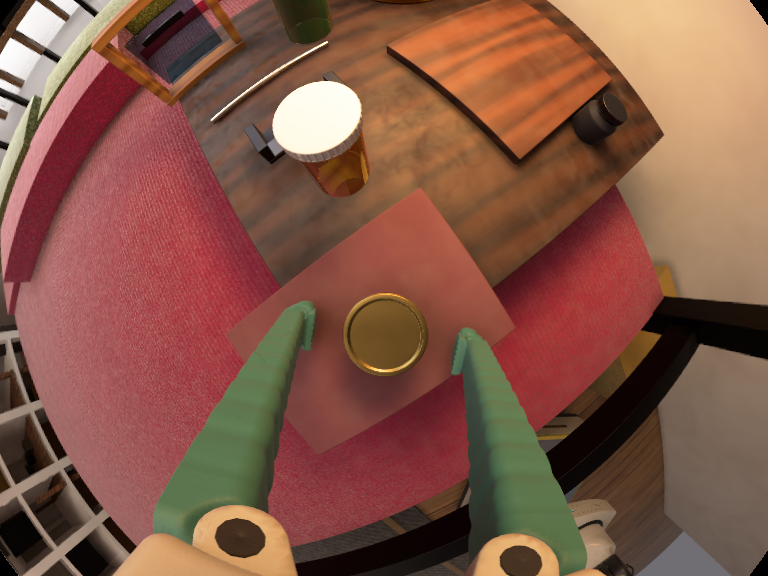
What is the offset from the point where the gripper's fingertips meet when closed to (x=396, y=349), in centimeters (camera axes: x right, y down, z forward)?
(1.1, 0.5, -4.0)

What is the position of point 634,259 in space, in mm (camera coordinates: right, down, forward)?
(563, -64, 451)

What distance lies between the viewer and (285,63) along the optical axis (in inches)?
12.51

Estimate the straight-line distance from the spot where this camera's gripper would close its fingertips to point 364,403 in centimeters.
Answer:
8.9

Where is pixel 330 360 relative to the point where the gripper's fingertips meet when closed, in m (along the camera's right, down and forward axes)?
(-0.062, 0.031, 0.014)

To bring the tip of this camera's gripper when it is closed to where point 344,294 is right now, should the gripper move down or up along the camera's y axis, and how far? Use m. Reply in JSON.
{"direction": "up", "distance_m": 0.046}

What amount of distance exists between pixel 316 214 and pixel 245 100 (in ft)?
0.79

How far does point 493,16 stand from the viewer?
296 millimetres

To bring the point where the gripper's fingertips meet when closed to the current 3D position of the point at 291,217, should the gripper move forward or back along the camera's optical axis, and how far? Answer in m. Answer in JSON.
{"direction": "forward", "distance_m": 0.039}

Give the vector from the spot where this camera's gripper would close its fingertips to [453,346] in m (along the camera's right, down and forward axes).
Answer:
(0.078, 0.014, 0.010)

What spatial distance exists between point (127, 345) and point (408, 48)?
34.16 inches

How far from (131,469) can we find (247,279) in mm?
848

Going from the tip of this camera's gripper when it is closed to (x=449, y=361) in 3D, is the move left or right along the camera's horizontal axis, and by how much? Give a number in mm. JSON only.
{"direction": "right", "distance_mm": 75}

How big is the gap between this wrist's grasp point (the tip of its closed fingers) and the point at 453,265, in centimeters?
10.9

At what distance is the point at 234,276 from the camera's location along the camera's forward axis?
1.556ft

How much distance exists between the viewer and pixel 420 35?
30.2cm

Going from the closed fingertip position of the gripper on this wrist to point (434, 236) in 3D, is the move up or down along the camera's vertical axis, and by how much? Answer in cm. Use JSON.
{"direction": "up", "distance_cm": 11.0}

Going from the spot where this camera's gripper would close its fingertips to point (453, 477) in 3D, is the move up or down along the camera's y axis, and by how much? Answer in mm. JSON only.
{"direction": "down", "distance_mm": 341}

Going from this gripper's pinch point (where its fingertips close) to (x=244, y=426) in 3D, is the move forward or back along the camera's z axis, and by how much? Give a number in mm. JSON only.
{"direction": "back", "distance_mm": 226}

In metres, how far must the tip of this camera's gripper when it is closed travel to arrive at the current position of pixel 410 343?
0.05
